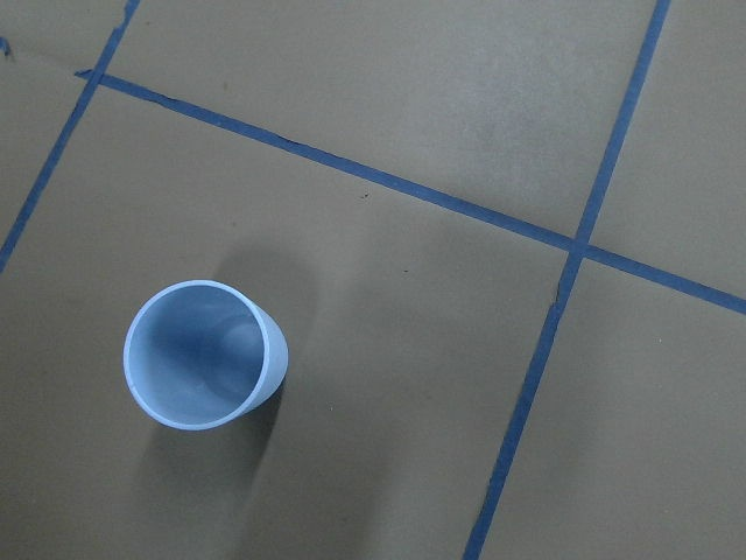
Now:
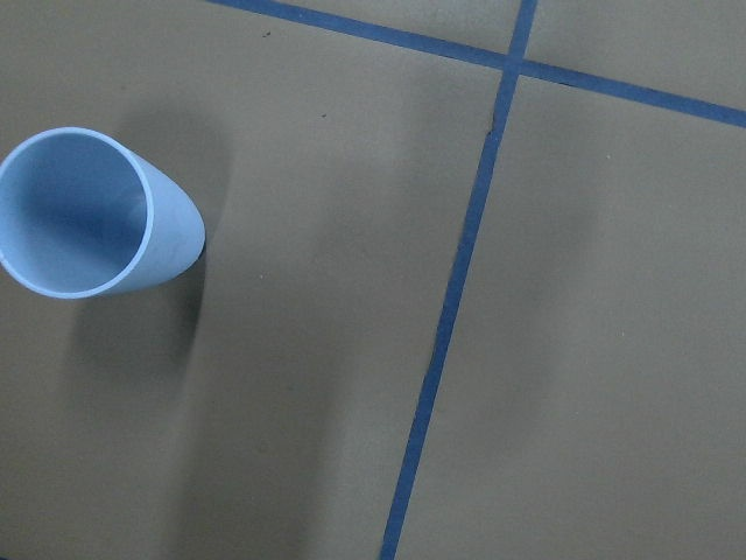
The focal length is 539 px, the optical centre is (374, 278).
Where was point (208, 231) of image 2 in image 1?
[290, 360]
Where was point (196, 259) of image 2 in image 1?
[278, 386]
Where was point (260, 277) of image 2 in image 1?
[331, 409]
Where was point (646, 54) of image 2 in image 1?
[699, 253]
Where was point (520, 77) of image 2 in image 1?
[584, 260]
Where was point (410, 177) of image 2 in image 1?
[478, 336]
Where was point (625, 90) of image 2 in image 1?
[678, 282]
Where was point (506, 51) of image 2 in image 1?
[573, 236]
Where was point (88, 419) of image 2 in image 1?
[152, 522]
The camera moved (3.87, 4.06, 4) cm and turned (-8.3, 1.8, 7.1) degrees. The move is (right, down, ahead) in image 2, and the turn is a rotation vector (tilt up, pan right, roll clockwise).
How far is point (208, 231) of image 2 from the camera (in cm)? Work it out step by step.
In image 1: (290, 360)
Lens distortion: small
With the camera's turn undone = (290, 360) rotated by (8.3, -1.8, -7.1) degrees = (280, 292)
Shift in x = 280 - 208 = 72 px
Pixels from centre = 280 - 374 = -94 px
Depth = (focal length * move right - pixels from centre * move ahead) / shift = (539 * 3.87 - (-94) * 4) / 72 = (2085.93 - (-376)) / 72 = 2461.93 / 72 = 34.2 cm
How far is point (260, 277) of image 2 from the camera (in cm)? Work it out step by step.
In image 1: (331, 409)
Lens distortion: small
With the camera's turn undone = (331, 409) rotated by (8.3, -1.8, -7.1) degrees = (327, 334)
Shift in x = 327 - 260 = 67 px
Pixels from centre = 327 - 374 = -47 px
Depth = (focal length * move right - pixels from centre * move ahead) / shift = (539 * 3.87 - (-47) * 4) / 67 = (2085.93 - (-188)) / 67 = 2273.93 / 67 = 33.9 cm
